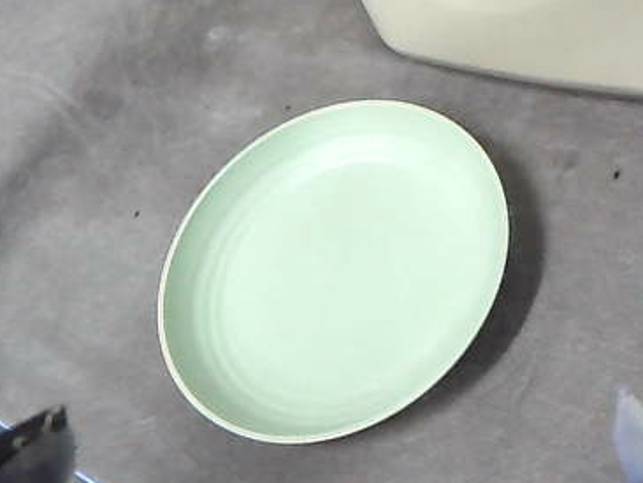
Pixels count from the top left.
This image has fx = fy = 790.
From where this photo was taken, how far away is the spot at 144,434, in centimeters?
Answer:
43.4 centimeters.
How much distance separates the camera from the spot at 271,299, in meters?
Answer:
0.435 meters.
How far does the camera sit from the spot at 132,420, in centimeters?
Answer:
44.2 centimeters.
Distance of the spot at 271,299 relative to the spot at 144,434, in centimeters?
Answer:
10.1 centimeters.
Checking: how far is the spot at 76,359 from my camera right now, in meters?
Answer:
0.483 meters.
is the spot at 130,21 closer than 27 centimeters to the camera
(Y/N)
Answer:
N.
